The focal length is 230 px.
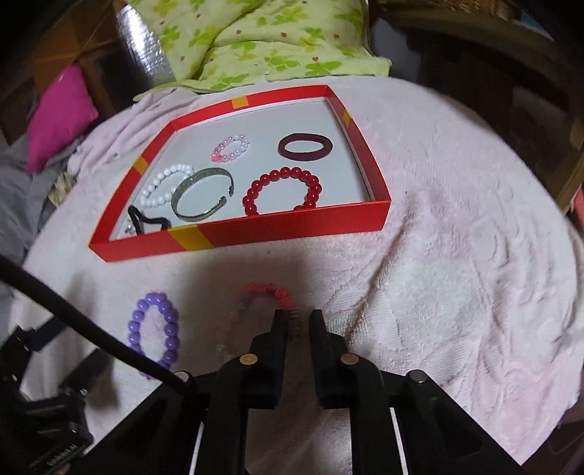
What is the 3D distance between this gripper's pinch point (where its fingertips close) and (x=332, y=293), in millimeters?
26

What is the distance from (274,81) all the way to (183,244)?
0.498 m

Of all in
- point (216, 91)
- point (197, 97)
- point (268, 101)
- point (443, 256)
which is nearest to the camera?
point (443, 256)

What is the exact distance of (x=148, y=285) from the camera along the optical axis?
15.1cm

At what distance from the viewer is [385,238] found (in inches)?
5.89

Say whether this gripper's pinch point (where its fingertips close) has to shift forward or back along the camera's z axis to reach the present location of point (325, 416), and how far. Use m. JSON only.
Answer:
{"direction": "back", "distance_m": 0.034}

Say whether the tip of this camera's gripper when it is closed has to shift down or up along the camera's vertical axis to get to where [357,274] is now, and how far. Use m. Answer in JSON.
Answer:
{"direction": "up", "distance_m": 0.026}

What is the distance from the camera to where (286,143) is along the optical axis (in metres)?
0.215

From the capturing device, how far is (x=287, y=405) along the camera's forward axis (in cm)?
10.1

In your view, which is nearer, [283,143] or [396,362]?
[396,362]

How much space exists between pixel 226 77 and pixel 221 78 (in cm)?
1.6

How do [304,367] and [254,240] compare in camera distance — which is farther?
[254,240]

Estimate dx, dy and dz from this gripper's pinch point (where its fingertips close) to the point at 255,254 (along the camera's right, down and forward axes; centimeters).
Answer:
(-2.9, -3.9, 2.3)

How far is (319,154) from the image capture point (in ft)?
0.639

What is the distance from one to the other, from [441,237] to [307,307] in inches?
4.54

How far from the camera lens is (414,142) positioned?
213mm

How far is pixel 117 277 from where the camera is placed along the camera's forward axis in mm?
162

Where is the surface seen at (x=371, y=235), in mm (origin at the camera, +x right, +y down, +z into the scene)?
(53, -16, 152)

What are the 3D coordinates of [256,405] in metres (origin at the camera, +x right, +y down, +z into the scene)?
(-0.014, 0.052, 0.065)

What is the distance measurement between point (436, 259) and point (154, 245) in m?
0.211

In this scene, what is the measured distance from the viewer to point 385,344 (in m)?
0.111

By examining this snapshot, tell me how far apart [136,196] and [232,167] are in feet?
0.429

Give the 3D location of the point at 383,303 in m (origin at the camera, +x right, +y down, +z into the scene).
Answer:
(0.051, 0.027, 0.122)

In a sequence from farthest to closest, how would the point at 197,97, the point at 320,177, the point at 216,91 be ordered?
the point at 216,91, the point at 197,97, the point at 320,177

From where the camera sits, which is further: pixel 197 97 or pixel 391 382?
pixel 197 97

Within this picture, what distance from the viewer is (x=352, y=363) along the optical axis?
0.246ft

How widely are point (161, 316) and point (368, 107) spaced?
1.213 feet
